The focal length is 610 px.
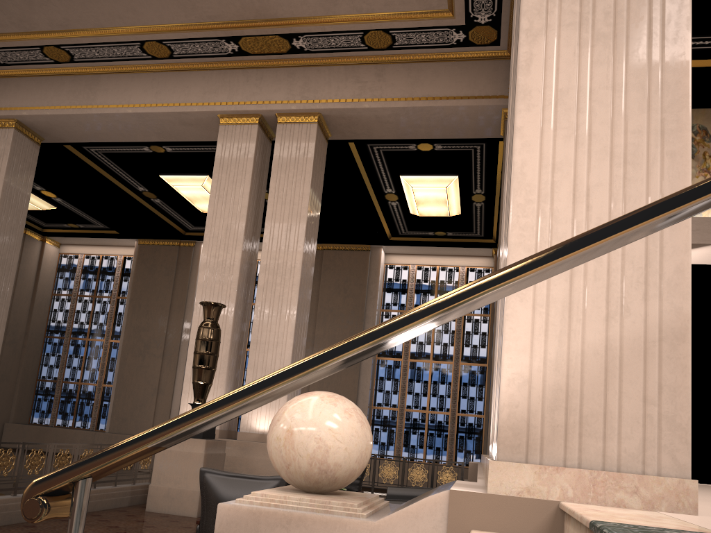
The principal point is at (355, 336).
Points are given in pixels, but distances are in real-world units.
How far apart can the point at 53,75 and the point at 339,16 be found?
5.59 meters

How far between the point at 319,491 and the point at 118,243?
17.8 metres

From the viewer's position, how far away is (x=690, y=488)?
7.27 ft

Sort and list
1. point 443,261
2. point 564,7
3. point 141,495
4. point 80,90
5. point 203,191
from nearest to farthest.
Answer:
point 564,7, point 141,495, point 80,90, point 203,191, point 443,261

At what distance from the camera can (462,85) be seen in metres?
9.50

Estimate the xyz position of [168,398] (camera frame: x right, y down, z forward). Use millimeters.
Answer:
(-5196, 1704, 16986)

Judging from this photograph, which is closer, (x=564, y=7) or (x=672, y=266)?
(x=672, y=266)

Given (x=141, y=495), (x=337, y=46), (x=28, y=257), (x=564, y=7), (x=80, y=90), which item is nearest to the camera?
(x=564, y=7)

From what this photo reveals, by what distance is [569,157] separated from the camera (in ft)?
8.35

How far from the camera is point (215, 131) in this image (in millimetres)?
11010

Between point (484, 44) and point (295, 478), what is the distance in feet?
28.3

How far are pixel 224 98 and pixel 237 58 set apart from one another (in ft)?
2.26

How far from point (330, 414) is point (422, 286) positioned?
14.3m

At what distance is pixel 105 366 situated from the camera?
59.8 feet

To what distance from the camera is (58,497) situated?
2076 mm

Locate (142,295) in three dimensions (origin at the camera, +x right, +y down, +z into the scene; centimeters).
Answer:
(-615, -118, 1767)

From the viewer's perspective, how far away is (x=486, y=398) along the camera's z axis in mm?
15442

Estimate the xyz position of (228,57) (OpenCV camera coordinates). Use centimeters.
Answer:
(-212, -468, 1024)

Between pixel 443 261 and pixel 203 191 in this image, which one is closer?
pixel 203 191

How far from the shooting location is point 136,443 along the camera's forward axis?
1.97m

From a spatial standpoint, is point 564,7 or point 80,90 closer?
point 564,7

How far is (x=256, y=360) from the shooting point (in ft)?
31.2

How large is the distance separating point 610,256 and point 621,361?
425mm
